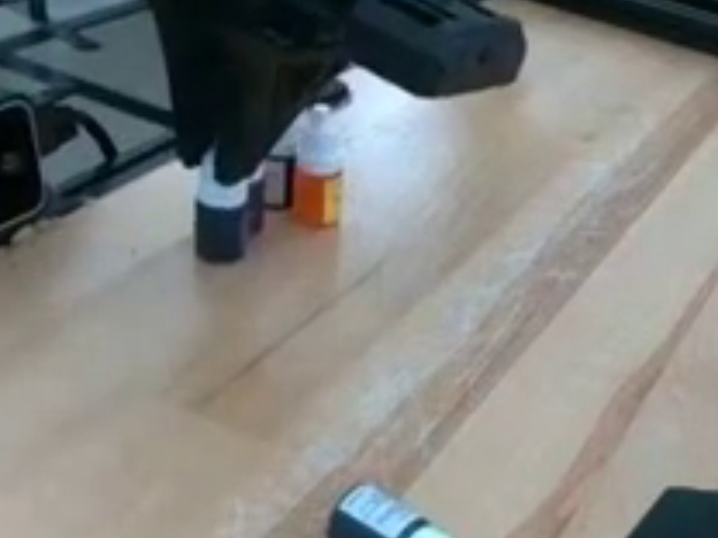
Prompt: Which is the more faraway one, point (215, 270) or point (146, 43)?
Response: point (146, 43)

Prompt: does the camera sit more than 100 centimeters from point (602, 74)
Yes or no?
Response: no

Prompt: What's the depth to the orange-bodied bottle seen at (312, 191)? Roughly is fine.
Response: 46 centimeters

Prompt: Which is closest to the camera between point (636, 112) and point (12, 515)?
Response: point (12, 515)

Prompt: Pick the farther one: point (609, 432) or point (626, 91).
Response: point (626, 91)

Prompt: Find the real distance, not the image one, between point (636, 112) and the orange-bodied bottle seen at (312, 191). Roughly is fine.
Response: 22 centimeters

